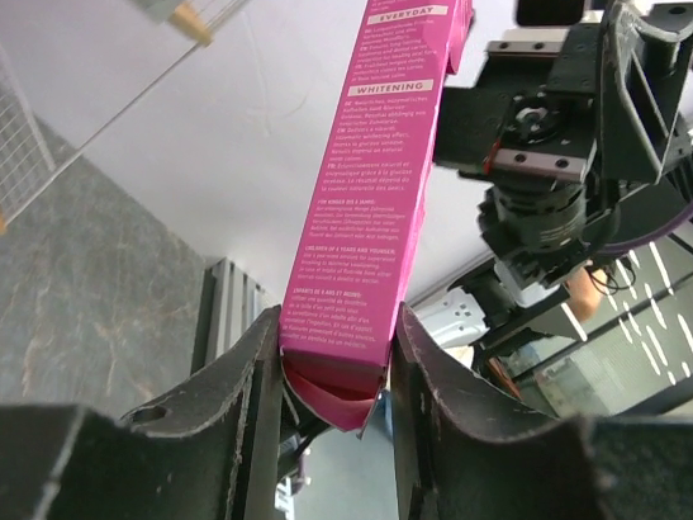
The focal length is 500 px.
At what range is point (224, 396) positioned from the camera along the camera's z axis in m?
0.083

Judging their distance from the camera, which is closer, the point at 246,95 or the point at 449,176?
the point at 246,95

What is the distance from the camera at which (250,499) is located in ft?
0.291

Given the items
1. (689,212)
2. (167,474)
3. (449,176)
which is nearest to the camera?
(167,474)

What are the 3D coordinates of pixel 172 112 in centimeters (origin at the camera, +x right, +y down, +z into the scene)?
(-22.2, -18.9, 63.0)

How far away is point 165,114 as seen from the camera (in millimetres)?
629

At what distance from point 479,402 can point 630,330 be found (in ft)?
15.324

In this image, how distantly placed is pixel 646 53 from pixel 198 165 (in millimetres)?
573

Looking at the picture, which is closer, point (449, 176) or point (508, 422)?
point (508, 422)

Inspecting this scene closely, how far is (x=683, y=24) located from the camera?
0.217m

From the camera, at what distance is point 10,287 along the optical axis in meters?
0.403

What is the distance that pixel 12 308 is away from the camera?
39.2 centimetres

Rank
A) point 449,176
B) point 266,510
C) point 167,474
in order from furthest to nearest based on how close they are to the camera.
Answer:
point 449,176 > point 266,510 > point 167,474

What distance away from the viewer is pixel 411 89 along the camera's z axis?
14.1 cm

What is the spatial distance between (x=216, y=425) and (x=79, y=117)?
65.2cm

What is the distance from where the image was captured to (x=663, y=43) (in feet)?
0.660

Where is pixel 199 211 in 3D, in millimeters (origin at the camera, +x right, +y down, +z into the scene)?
(-211, -70, 710)

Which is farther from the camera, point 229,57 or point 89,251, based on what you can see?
point 229,57

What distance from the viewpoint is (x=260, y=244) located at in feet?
2.525

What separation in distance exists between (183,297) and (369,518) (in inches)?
15.31

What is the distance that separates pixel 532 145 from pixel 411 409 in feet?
0.637

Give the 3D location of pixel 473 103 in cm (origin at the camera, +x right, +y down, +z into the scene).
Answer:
(6.7, -8.3, 26.3)

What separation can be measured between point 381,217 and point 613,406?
4.511m
